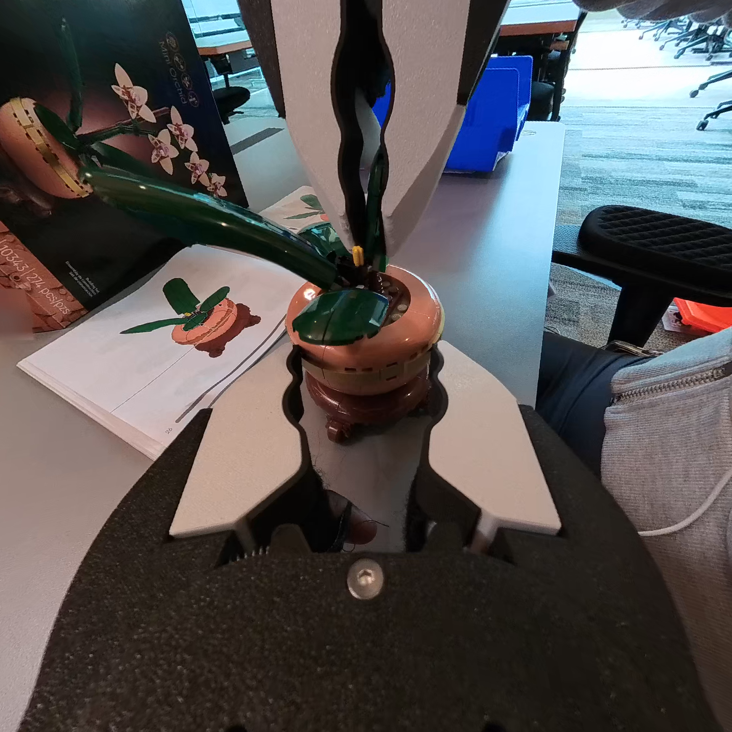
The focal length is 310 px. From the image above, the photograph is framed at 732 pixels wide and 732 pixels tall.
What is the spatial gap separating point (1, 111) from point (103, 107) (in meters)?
0.068

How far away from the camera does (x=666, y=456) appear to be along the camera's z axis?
0.178 metres

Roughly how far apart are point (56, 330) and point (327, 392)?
0.280m

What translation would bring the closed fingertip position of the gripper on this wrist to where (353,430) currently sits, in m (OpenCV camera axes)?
(-0.007, 0.048, 0.043)

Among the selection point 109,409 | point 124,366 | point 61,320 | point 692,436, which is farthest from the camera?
point 61,320

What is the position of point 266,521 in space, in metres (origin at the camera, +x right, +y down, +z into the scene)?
(-0.021, 0.033, 0.066)

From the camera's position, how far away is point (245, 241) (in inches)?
4.19

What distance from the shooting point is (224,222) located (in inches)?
3.96

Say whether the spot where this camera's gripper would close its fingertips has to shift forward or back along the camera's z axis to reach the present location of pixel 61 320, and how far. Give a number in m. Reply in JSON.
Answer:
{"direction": "forward", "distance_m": 0.125}

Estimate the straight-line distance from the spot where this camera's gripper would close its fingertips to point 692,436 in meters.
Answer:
0.188

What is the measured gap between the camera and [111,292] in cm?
29.9

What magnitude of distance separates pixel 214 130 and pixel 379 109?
0.712 ft

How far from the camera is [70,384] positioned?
0.228 meters

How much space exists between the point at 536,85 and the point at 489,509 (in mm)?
2489

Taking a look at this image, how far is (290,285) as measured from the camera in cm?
28.5

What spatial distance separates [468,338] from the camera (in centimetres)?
23.3

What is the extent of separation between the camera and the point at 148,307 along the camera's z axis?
0.285 metres

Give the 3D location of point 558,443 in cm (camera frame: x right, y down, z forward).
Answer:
(4.9, 2.0, 7.8)

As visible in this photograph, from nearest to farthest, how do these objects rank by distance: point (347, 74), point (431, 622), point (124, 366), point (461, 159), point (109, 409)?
point (431, 622) < point (347, 74) < point (109, 409) < point (124, 366) < point (461, 159)

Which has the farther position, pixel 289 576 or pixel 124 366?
pixel 124 366

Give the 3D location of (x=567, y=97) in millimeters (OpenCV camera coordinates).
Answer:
(2178, -2908, 3326)

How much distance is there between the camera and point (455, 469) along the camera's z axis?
7.2 cm

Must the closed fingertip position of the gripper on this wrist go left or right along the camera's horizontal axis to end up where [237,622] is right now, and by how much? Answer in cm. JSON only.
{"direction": "left", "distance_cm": 1.9}

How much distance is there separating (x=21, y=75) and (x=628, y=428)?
478mm

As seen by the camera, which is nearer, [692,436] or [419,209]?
[419,209]

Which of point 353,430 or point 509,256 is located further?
point 509,256

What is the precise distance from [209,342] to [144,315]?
0.083 metres
